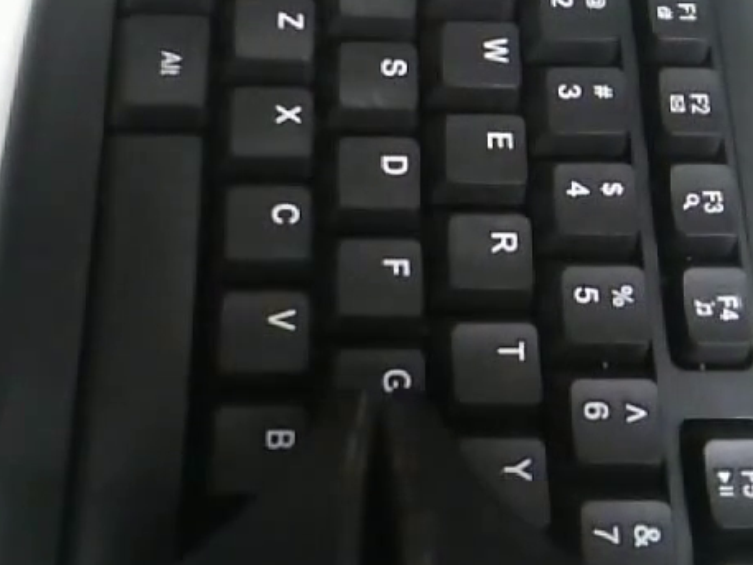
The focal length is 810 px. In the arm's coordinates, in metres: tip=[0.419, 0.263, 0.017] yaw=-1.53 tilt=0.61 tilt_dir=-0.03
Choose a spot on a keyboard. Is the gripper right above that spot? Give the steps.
Keyboard: at (384, 165)
Spot straight below the gripper: (373, 489)
Error right in the image ≈ 0.001 m
Error up in the image ≈ 0.055 m
Image right, in the arm's axes = (cos(yaw), sin(yaw)) = (cos(-1.53), sin(-1.53)) = (0.041, -0.999)
Image up, in the arm's axes = (-sin(yaw), cos(yaw)) = (0.999, 0.041)
Move = error right × image right + error up × image up = 0.001 × (0.041, -0.999) + 0.055 × (0.999, 0.041) = (0.055, 0.001) m
New position = tip + move = (0.419, 0.263) + (0.055, 0.001) = (0.474, 0.264) m
Distance to move = √(0.055² + 0.001²) = 0.055 m
Lined up (within 0.02 m)? 0.055 ≥ 0.02, so no
